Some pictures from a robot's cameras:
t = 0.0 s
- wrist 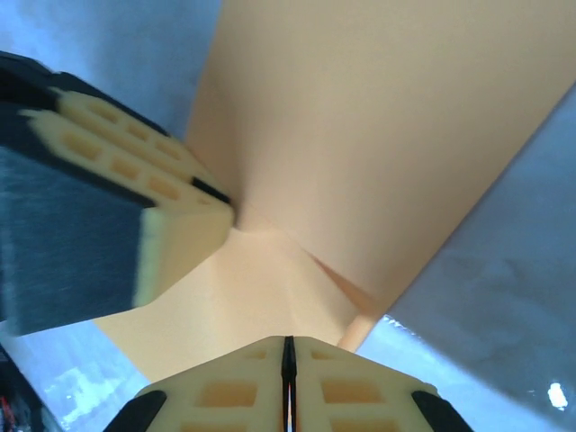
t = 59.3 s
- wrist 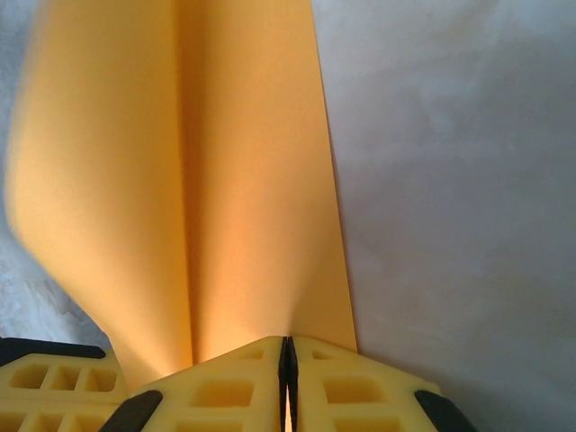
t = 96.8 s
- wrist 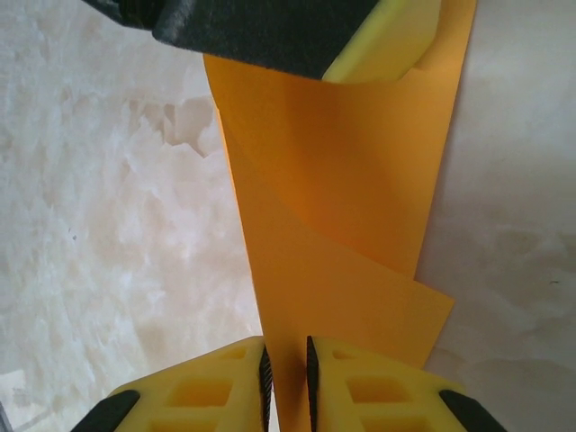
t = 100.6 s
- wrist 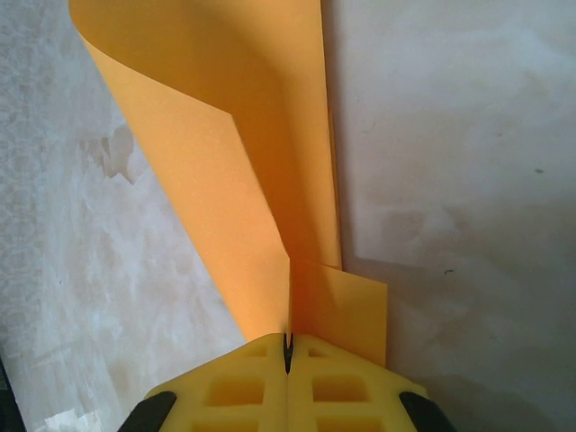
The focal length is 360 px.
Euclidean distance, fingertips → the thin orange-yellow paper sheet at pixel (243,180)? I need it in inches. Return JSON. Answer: {"answer_in": 1.9}
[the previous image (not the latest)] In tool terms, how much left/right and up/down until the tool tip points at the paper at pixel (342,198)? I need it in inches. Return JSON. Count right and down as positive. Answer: {"right_in": 0.7, "down_in": -1.0}
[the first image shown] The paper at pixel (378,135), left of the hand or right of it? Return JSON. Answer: {"answer": "right"}
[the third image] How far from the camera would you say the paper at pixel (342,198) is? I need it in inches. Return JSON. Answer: {"answer_in": 4.9}
